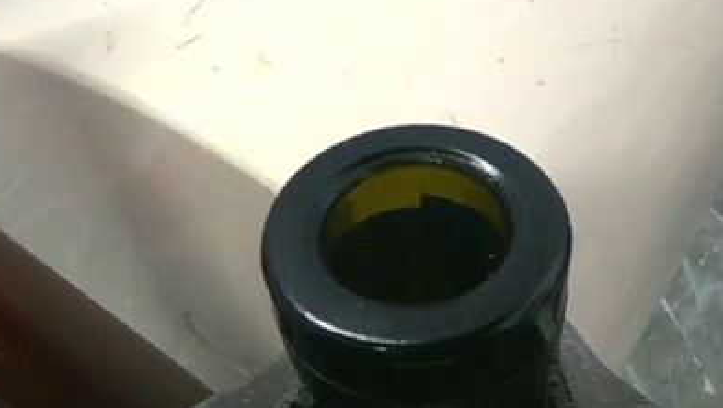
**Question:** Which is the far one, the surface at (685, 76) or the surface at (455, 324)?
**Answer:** The surface at (685, 76)

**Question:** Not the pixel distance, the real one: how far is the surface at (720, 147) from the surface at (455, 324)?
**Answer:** 19.8 cm

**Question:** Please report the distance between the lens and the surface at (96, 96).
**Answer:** 17.8 cm

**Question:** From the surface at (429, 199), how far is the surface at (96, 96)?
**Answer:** 9.2 cm

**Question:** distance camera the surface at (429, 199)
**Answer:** 11.6 cm

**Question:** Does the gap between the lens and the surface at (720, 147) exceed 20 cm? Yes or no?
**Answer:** Yes

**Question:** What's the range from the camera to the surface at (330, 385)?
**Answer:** 9.9 cm

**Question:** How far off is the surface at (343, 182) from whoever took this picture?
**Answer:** 11.0 cm

